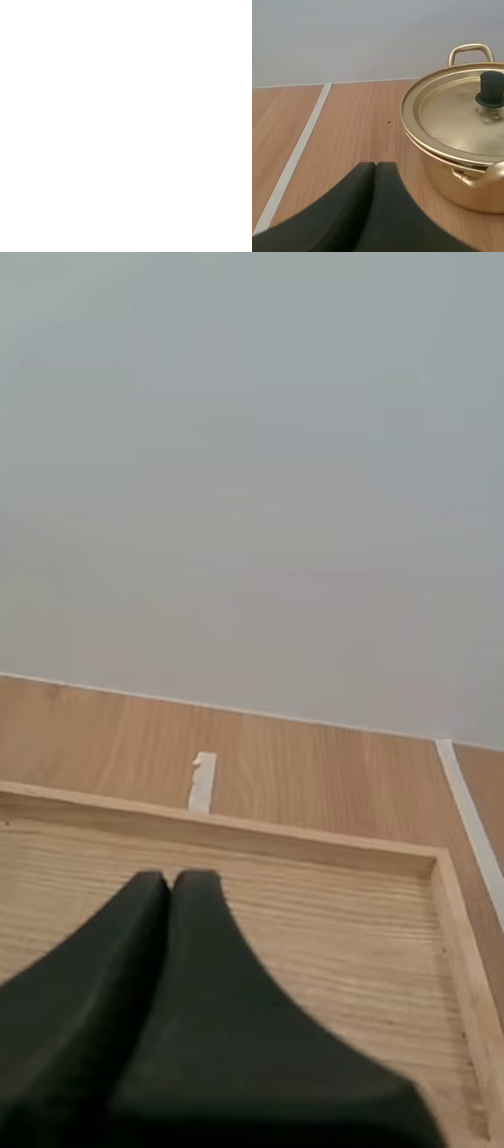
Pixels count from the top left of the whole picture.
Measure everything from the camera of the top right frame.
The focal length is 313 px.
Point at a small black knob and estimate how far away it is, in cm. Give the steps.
Position in the image: (493, 89)
Edge pixels: (490, 107), (493, 71)
Size in the image = √((493 − 490)² + (107 − 71)²) = 36 px
Physical size ≈ 3.2 cm
Distance = focal length × physical size / size in the image = 313 × 3.2 / 36 = 27.8 cm
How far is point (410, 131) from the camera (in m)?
0.256
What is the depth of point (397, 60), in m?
0.484
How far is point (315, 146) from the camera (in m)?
0.365
